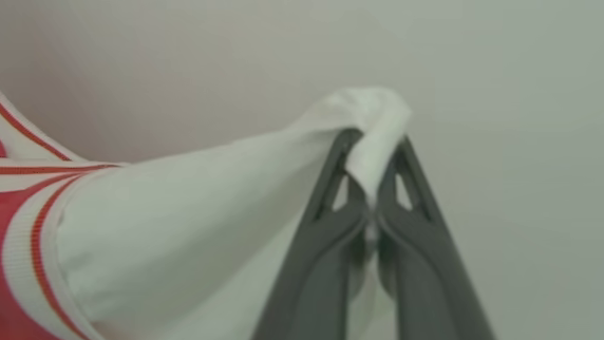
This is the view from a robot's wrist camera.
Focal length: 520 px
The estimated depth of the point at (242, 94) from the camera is 30 cm.
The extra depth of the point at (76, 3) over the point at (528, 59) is 7 cm.
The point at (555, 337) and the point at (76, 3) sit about 35 cm from each other.
